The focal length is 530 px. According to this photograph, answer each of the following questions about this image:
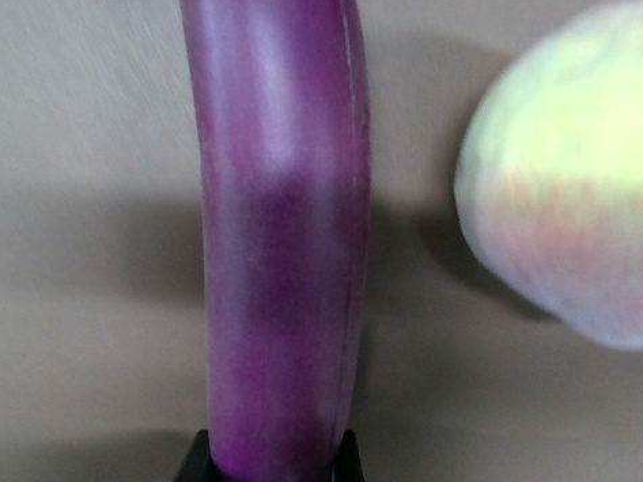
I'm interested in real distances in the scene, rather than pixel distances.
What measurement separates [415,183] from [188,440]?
106 millimetres

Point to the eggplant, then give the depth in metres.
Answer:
[277,231], 0.103 metres

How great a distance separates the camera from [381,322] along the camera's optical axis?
0.162 m

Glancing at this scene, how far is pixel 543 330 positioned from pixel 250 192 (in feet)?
0.379

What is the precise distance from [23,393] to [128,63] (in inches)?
3.96

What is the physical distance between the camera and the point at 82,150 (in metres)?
0.143

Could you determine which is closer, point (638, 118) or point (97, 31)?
point (638, 118)

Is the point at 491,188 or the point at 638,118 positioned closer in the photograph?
the point at 638,118

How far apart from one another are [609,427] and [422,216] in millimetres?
104

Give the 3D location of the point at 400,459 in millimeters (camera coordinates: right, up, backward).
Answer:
(26, -72, -170)

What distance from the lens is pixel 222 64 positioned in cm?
9.8

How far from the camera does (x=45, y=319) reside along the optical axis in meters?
0.149

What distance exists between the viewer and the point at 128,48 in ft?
0.460

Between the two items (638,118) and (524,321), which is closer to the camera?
(638,118)

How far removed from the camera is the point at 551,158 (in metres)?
0.108

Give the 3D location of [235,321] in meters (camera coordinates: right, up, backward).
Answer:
(-0.018, -0.017, -0.111)

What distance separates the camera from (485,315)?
16.6cm

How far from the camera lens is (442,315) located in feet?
0.539
